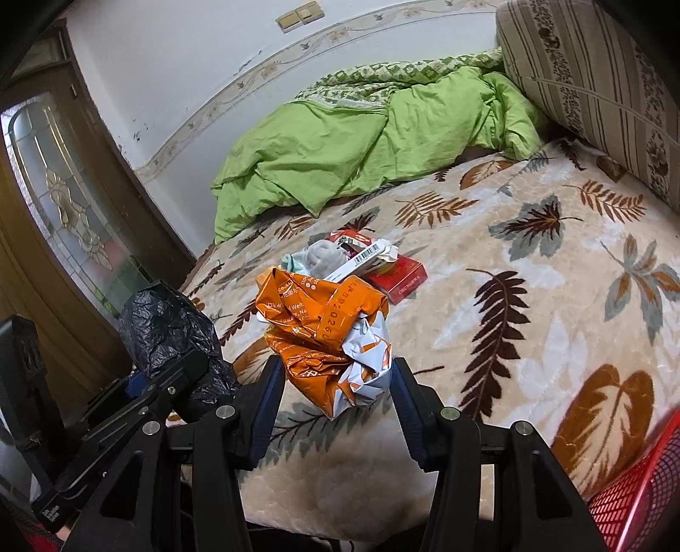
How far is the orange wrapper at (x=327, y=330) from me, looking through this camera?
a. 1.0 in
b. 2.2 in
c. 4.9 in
c.
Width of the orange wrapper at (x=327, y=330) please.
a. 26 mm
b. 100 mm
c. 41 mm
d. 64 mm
d.
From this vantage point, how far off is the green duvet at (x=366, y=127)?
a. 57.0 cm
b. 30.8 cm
a.
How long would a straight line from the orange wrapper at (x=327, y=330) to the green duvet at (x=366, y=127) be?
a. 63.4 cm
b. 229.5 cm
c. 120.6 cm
a.
